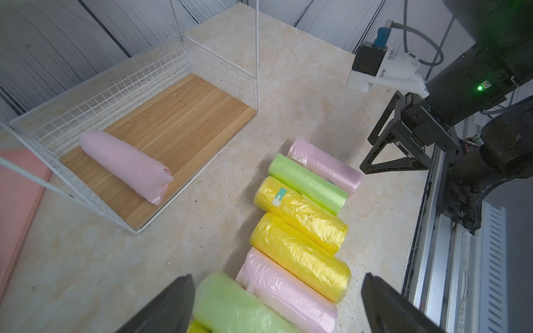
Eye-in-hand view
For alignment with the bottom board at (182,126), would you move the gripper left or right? left
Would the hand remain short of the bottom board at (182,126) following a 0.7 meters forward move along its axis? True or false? false
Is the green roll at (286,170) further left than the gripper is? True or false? false
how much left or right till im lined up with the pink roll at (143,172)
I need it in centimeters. 18 centimeters left
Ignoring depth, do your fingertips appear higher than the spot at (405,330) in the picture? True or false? true
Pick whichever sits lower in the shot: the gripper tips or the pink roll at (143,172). the gripper tips
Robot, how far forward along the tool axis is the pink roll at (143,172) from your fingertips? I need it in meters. 0.17 meters
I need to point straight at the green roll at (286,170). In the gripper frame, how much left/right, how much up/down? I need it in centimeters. 2 centimeters right and 4 centimeters down
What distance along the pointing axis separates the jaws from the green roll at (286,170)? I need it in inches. 8 inches
